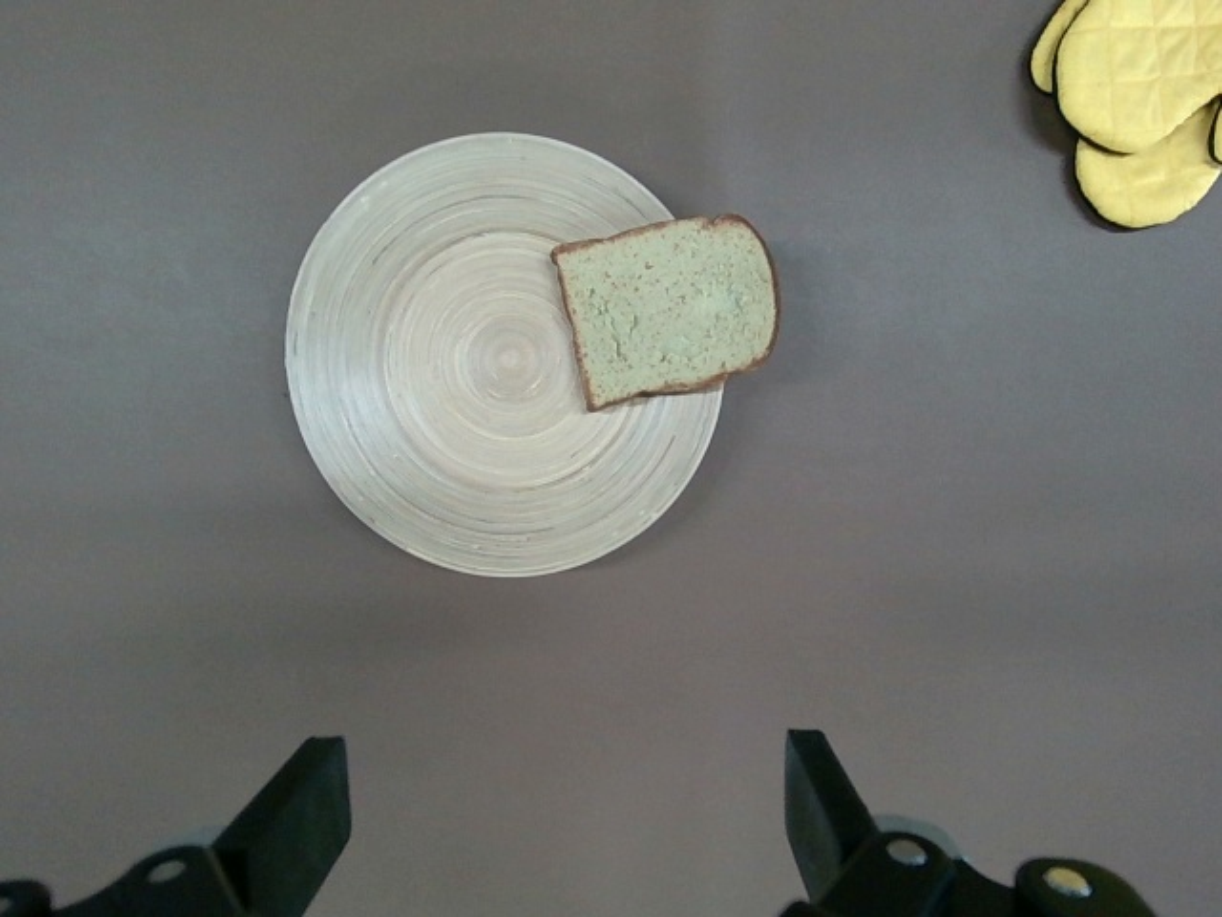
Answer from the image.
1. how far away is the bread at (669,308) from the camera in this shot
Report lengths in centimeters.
48.5 centimeters
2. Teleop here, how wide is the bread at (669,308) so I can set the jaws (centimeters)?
13.8 centimeters
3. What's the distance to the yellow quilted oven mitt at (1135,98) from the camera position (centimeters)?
48.9 centimeters
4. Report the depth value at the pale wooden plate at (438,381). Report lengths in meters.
0.535 meters
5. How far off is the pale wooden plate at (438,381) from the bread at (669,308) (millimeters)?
176 millimeters
